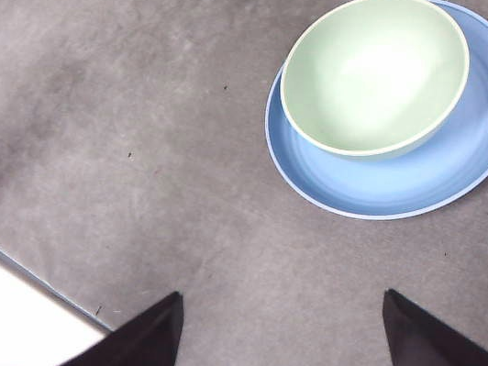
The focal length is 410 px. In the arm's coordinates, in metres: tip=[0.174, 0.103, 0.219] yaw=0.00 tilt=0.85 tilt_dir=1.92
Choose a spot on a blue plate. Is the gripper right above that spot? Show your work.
Blue plate: at (407, 185)
Going straight down, the gripper lands at: (383, 352)
Gap right in the image ~ 0.031 m
Gap up in the image ~ 0.122 m
Image right, in the arm's axes = (cos(yaw), sin(yaw)) = (cos(0.00), sin(0.00)) = (1.000, 0.000)
Image up, in the arm's axes = (-sin(yaw), cos(yaw)) = (0.000, 1.000)
Move = gap right * image right + gap up * image up = 0.031 * (1.000, 0.000) + 0.122 * (0.000, 1.000) = (0.031, 0.122) m
New position = tip + move = (0.174, 0.103) + (0.031, 0.122) = (0.205, 0.225) m
Distance to move = sqrt(0.031**2 + 0.122**2) = 0.126 m
Lined up (within 0.02 m)? 0.126 >= 0.02, so no
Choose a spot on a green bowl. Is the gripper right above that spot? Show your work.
Green bowl: at (375, 75)
Going straight down, the gripper lands at: (383, 352)
Gap right in the image ~ 0.016 m
Gap up in the image ~ 0.233 m
Image right, in the arm's axes = (cos(yaw), sin(yaw)) = (cos(0.00), sin(0.00)) = (1.000, 0.000)
Image up, in the arm's axes = (-sin(yaw), cos(yaw)) = (0.000, 1.000)
Move = gap right * image right + gap up * image up = 0.016 * (1.000, 0.000) + 0.233 * (0.000, 1.000) = (0.016, 0.233) m
New position = tip + move = (0.174, 0.103) + (0.016, 0.233) = (0.190, 0.336) m
Distance to move = sqrt(0.016**2 + 0.233**2) = 0.234 m
Lined up (within 0.02 m)? 0.234 >= 0.02, so no
